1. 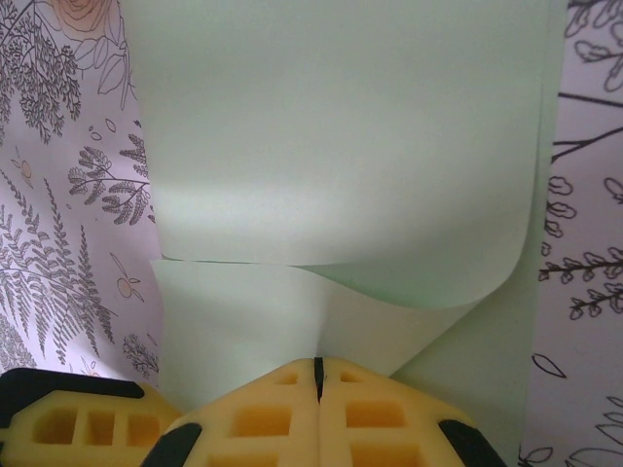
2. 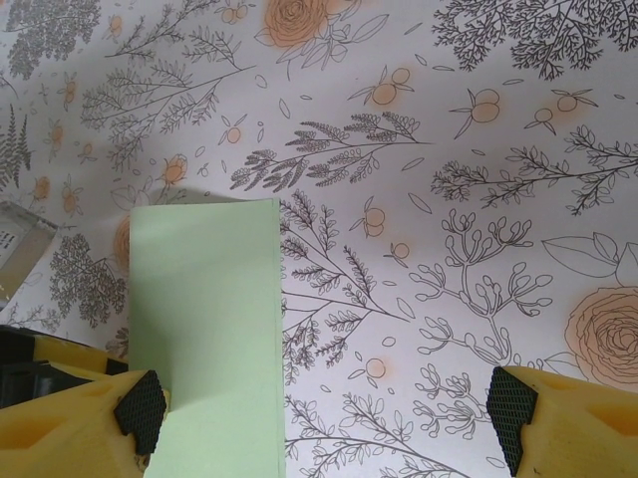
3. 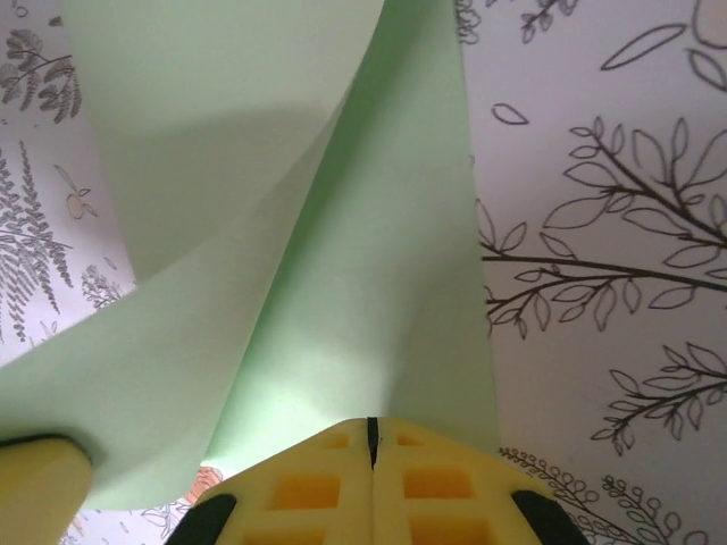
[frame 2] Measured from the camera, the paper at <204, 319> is 8.7 inches away.
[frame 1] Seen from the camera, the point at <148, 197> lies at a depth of 4.6 inches.
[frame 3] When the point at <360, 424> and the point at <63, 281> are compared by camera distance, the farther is the point at <63, 281>.
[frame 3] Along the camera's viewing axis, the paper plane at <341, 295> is 3.6 inches out.
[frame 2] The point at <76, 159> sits 11.3 inches from the camera.
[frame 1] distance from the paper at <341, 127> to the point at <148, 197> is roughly 2.8 inches
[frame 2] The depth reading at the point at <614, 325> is 5.6 inches.
